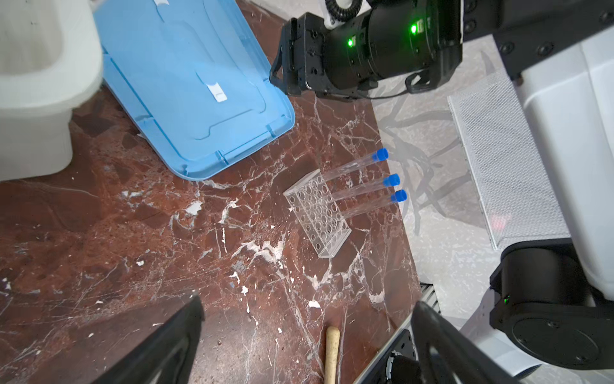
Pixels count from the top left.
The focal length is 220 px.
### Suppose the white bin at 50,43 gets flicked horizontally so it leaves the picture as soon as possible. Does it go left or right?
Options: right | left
left

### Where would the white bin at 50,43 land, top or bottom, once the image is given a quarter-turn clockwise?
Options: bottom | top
top

